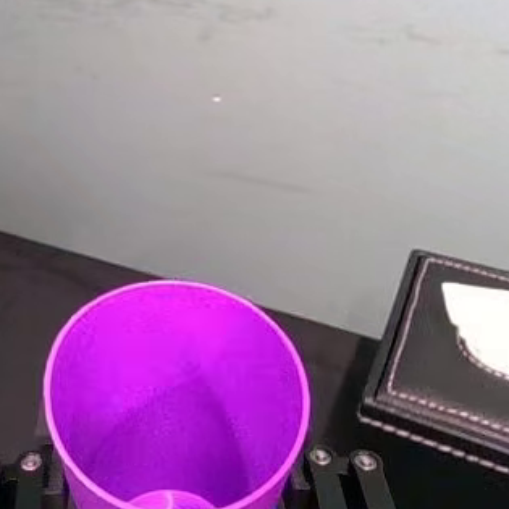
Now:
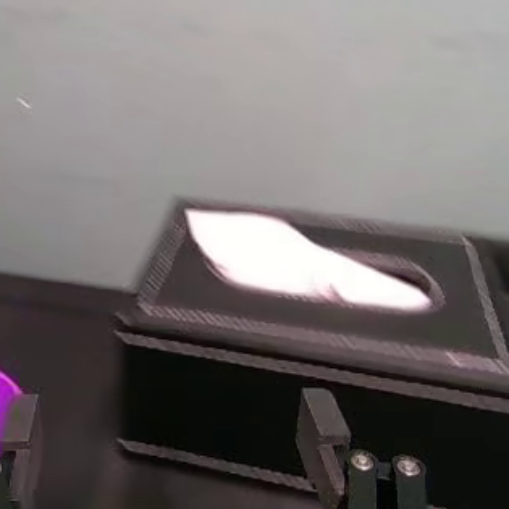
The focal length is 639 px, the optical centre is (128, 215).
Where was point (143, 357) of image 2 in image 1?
[381, 441]
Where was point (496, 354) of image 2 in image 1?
out of view
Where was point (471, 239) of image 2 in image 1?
out of view
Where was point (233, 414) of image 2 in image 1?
out of view
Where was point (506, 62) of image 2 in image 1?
out of view
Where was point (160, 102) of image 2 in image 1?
[368, 113]
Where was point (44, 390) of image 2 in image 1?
hidden
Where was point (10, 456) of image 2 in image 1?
on the gripper
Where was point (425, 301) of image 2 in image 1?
out of view
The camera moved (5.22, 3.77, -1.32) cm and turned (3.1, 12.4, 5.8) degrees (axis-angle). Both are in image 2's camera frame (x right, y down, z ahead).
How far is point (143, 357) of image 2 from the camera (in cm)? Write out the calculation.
In image 1: (381, 441)
Lens distortion: small
Without the rotation = (381, 441) rotated by (-3.1, -12.4, -5.8) degrees = (257, 446)
Parallax in x = 257 - 143 = 114 px
Pixels from centre = 257 - 128 = 129 px
Depth = (focal length * move right - pixels from centre * move ahead) / parallax = (639 * 5.22 - 129 * (-1.32)) / 114 = (3335.58 - (-170.28)) / 114 = 3505.86 / 114 = 30.8 cm
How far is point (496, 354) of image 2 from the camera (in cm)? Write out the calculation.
In image 1: out of view, so can't triangulate
Depth by eye ~ 27.0 cm
